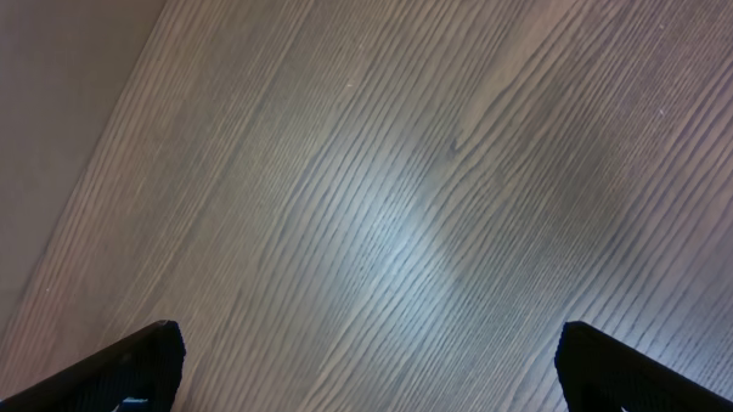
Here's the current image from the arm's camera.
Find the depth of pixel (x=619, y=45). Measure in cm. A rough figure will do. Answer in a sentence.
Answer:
It's 35 centimetres away.
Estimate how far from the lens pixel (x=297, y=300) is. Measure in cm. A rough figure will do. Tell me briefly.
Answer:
Approximately 42 centimetres.
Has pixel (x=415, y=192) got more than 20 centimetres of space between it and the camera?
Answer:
yep
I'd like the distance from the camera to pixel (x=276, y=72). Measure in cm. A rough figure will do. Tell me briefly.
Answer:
Close to 42 centimetres.
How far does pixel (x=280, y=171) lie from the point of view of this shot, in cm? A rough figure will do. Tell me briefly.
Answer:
42 centimetres from the camera.
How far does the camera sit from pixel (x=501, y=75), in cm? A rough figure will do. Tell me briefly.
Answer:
Approximately 37 centimetres.
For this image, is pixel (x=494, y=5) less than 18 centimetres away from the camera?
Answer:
nope
